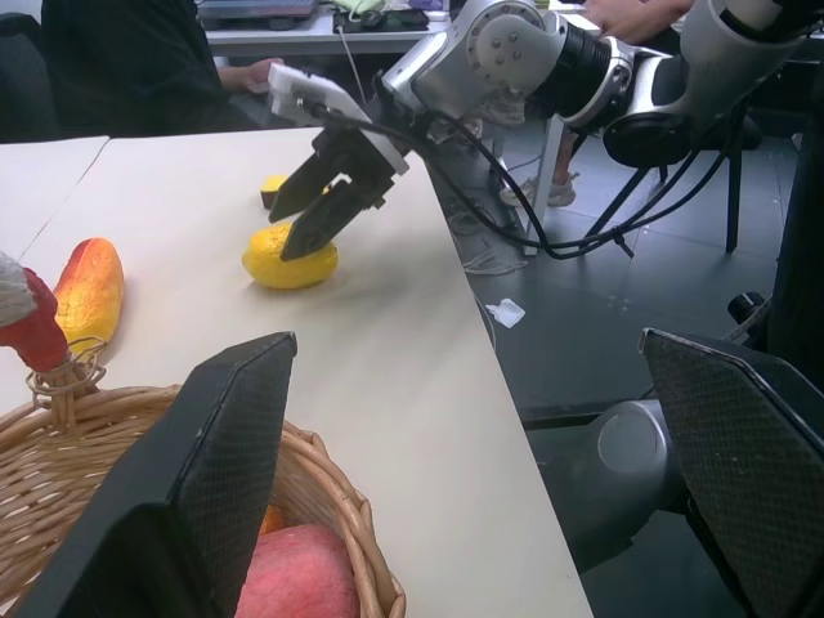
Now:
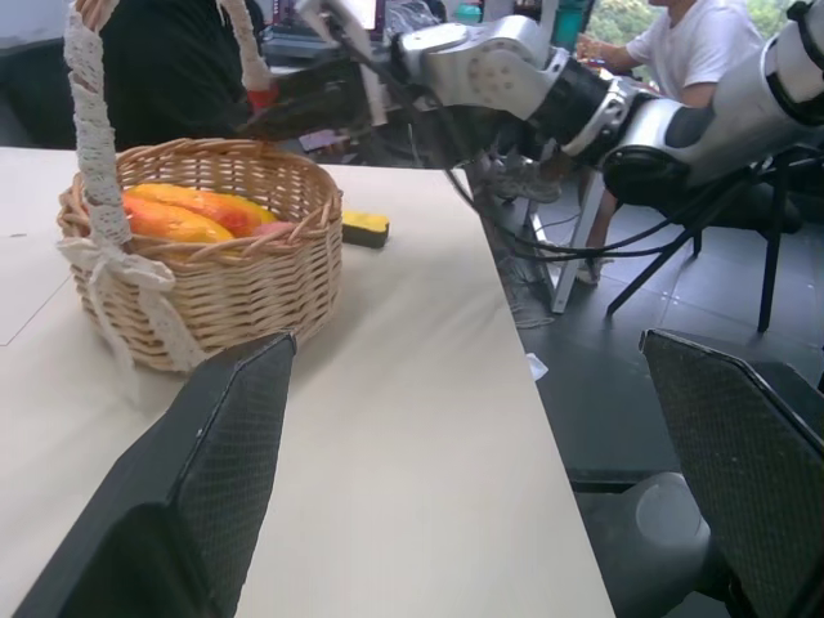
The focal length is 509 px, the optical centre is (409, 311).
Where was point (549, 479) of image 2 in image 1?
[507, 425]
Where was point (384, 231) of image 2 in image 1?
hidden
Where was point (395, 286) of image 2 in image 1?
[348, 253]
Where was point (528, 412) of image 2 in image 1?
[485, 363]
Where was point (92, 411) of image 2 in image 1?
hidden
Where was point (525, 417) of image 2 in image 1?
[482, 369]
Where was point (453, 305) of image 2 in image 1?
[407, 266]
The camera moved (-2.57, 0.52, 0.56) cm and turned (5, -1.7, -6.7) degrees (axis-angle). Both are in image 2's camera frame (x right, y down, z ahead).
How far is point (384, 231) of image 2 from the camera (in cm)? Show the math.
In image 1: hidden, so can't triangulate
Depth by eye ≈ 50.8 cm
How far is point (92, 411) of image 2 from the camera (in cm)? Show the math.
In image 1: hidden, so can't triangulate
Depth by eye ≈ 31.8 cm
